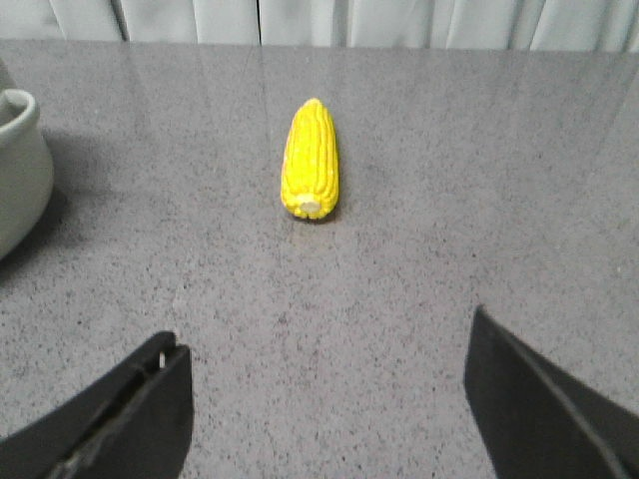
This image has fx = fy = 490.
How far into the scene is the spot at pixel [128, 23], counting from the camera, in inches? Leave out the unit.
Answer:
27.5
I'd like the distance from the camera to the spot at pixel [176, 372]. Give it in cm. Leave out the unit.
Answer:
10.5
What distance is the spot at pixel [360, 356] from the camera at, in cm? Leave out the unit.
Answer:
34.0
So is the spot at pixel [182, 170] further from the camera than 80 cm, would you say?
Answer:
nope
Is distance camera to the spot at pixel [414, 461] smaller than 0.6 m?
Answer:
yep
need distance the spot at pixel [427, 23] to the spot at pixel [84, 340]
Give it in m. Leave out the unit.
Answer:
0.585
